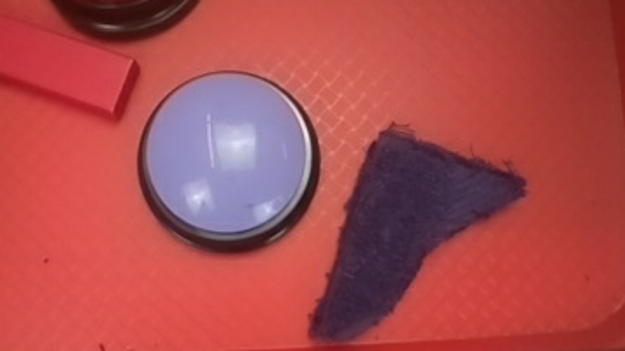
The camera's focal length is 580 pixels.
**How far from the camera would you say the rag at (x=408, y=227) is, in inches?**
Approximately 10.9 in

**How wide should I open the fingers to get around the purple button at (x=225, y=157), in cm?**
Approximately 7.7 cm

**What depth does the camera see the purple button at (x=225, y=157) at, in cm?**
Approximately 25.4 cm

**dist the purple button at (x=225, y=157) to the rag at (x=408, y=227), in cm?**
Approximately 9.3 cm

